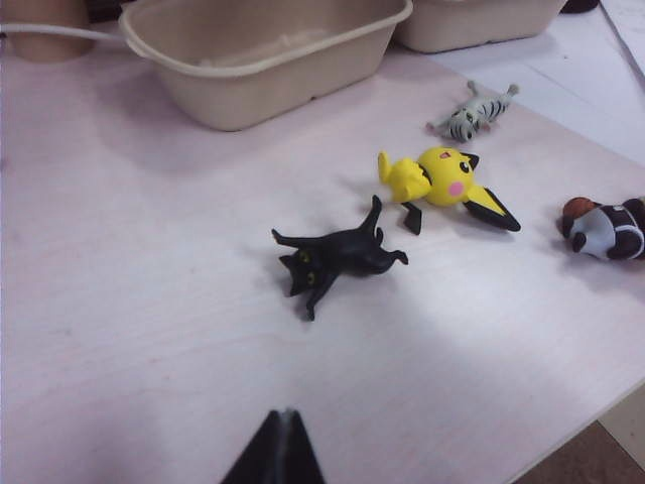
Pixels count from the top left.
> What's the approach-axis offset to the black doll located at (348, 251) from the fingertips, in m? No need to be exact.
0.11 m
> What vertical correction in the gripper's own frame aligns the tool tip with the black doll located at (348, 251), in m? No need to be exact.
0.02 m down
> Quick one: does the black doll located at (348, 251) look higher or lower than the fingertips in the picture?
higher
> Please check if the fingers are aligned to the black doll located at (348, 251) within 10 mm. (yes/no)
no
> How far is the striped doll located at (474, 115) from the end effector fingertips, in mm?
244 mm
